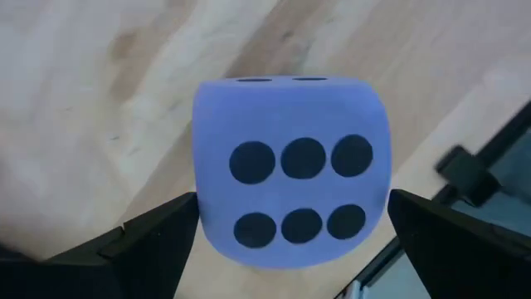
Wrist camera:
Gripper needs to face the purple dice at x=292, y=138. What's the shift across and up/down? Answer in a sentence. Translate 2 millimeters to the left and 29 millimeters up.
